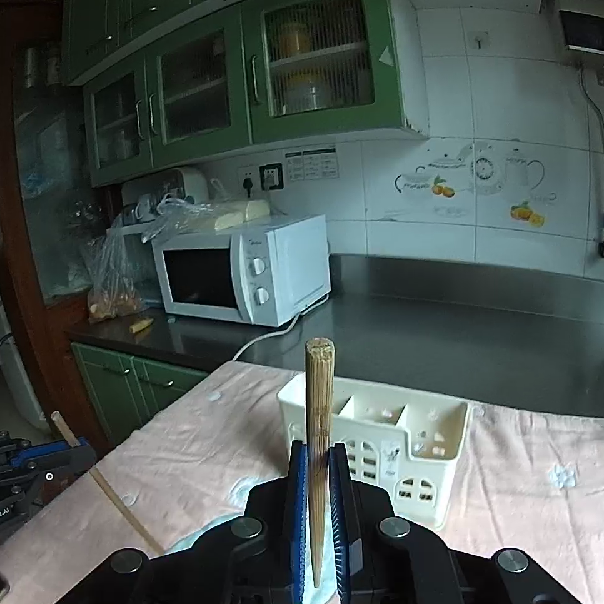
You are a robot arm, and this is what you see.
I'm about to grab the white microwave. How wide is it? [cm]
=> 24.8
